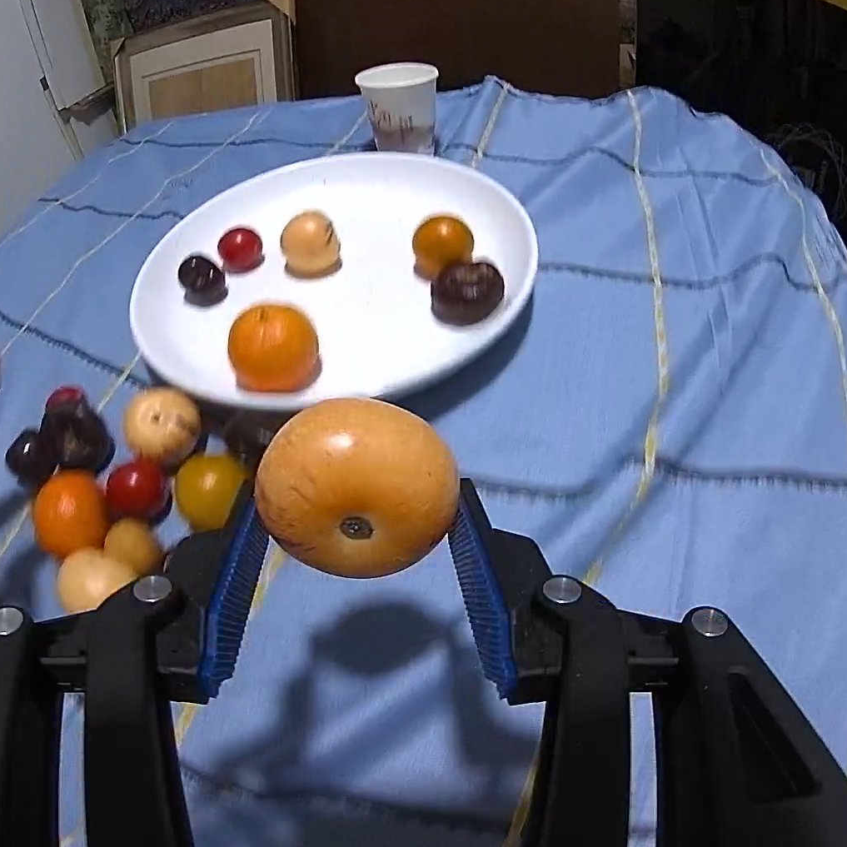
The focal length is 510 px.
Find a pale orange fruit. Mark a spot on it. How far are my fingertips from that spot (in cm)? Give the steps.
Where the fingertips would meet: pixel (364, 503), depth ≈ 12.9 cm
Pale orange fruit: pixel (357, 500), depth ≈ 9.9 cm
Forward = object depth - fingertip depth = 9.9 - 12.9 = -3.0 cm
Right of the fingertips ≈ -0.2 cm
Down from the fingertips ≈ -0.9 cm
Straight-line distance = √(forward² + right² + down²) = √((-3.0)² + (-0.2)² + (-0.9)²) = 3.1 cm
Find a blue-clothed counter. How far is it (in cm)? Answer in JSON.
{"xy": [690, 429], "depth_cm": 20.1}
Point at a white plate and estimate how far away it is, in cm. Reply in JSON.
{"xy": [364, 316], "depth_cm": 30.5}
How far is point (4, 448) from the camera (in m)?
0.283
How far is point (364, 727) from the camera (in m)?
0.159
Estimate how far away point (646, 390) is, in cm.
24.0
